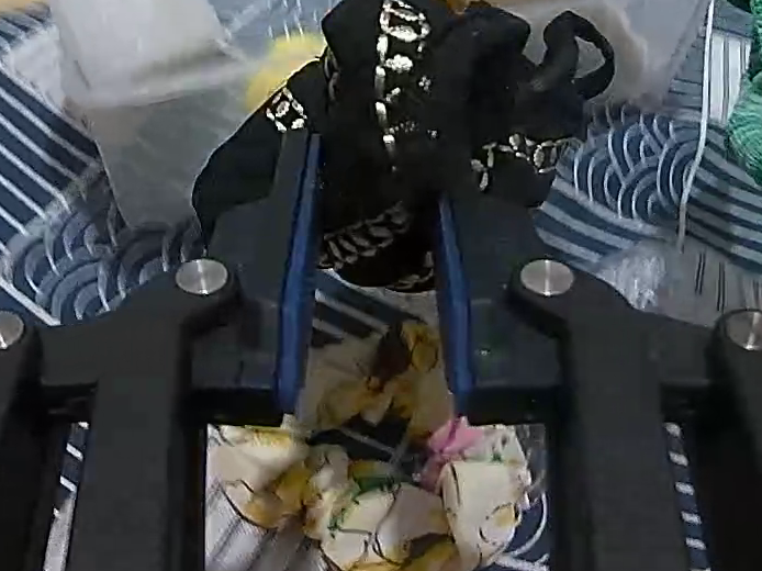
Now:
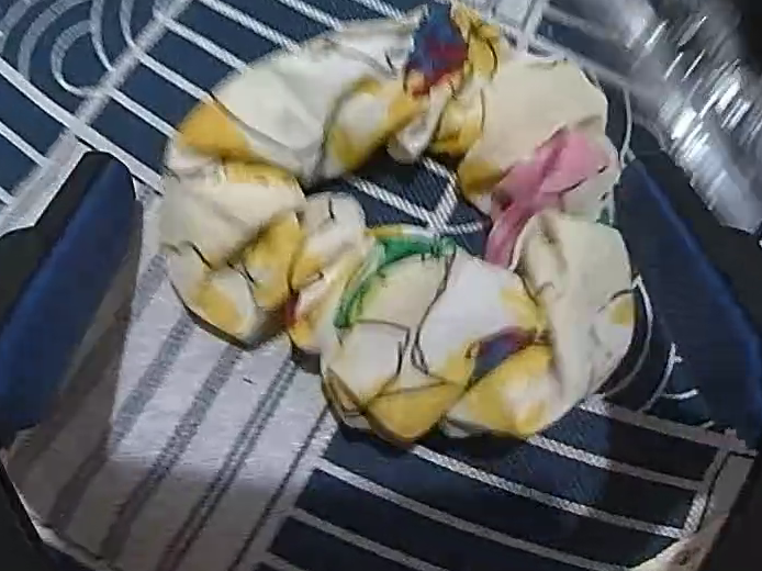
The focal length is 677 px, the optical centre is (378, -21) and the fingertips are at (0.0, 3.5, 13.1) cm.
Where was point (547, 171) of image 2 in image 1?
[450, 438]
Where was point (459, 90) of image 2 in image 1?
[406, 381]
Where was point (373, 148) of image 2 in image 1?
[351, 417]
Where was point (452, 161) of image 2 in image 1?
[403, 422]
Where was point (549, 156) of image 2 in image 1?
[451, 429]
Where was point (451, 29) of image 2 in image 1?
[400, 344]
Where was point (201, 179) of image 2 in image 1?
[244, 444]
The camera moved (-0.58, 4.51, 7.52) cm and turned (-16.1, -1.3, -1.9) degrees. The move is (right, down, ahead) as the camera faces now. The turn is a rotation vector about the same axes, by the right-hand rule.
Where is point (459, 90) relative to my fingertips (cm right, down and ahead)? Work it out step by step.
In image 1: (406, 381)
Lens distortion: too large to triangulate
Estimated depth ≈ 12.4 cm
Right of the camera = (x - centre x) · depth / focal length = (459 - 378) · 12.4 / 677 = 1.5 cm
Down from the camera = (y - centre y) · depth / focal length = (90 - (-21)) · 12.4 / 677 = 2.0 cm
From the fingertips = (right, down, depth) - fingertips = (1.5, 2.0, 12.4) - (0.0, 3.5, 13.1) = (1.5, -1.5, -0.7) cm
If I closed now, would that point be between the fingertips? maybe
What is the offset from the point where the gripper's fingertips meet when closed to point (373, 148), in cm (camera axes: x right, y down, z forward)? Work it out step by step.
In image 1: (351, 417)
Lens distortion: too large to triangulate
Estimated depth ≈ 12.2 cm
Right of the camera = (x - centre x) · depth / focal length = (373 - 378) · 12.2 / 677 = -0.1 cm
Down from the camera = (y - centre y) · depth / focal length = (148 - (-21)) · 12.2 / 677 = 3.0 cm
From the fingertips = (right, down, depth) - fingertips = (-0.1, 3.0, 12.2) - (0.0, 3.5, 13.1) = (-0.1, -0.5, -0.9) cm
If I closed now, would that point be between the fingertips? yes
